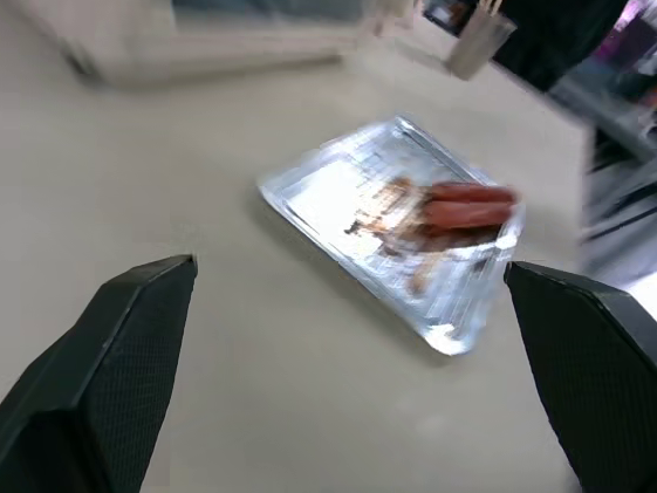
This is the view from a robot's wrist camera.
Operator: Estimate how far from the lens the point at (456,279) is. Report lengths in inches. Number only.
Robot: 10.5
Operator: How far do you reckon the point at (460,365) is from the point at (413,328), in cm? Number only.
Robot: 2.8
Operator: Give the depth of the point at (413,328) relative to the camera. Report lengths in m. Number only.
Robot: 0.223
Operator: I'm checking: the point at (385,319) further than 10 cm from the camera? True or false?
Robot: True
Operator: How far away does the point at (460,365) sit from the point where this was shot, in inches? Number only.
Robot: 8.7
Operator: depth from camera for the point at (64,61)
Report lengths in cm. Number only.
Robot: 23.4
